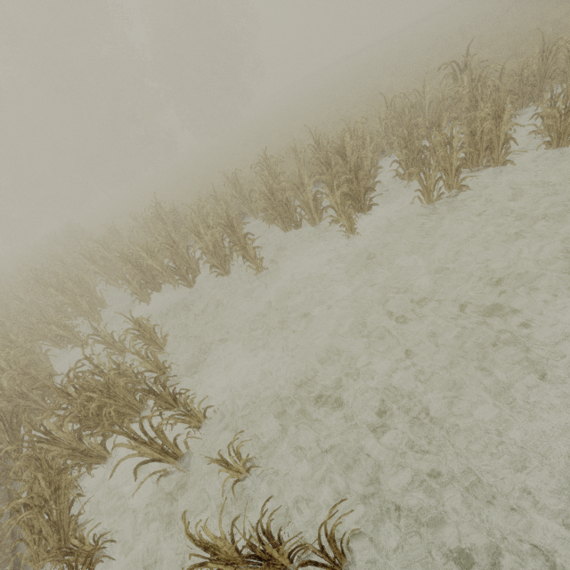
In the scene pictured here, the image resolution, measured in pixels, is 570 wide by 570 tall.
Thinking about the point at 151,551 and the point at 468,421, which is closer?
the point at 468,421

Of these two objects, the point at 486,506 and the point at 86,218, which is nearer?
the point at 486,506

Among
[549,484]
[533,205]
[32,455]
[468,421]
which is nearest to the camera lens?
[549,484]

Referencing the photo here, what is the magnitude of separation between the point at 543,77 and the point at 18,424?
1426cm

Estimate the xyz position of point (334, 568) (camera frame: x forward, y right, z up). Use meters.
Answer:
(2.39, 0.41, -2.38)

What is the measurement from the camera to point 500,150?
6.12 metres

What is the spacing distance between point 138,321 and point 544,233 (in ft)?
26.6

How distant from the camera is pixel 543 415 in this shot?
3.29 metres

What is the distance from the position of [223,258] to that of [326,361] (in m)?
4.43

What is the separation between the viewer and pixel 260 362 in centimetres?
571

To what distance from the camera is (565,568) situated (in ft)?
8.10

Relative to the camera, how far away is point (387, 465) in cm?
358

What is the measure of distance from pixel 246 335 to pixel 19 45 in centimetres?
3195

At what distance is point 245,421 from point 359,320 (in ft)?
9.07

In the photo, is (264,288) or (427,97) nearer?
(264,288)

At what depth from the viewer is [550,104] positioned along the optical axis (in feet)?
19.8

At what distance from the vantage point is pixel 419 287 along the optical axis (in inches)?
215

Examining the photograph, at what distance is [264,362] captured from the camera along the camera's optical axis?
18.6ft

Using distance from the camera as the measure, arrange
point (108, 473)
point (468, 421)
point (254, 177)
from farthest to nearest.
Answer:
point (254, 177)
point (108, 473)
point (468, 421)

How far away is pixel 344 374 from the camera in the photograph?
480 cm

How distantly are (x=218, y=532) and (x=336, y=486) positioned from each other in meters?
1.73

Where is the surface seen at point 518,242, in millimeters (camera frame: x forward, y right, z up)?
(5262, 4316, 781)

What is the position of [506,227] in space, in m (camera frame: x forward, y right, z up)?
(5.62, 4.37, 1.13)
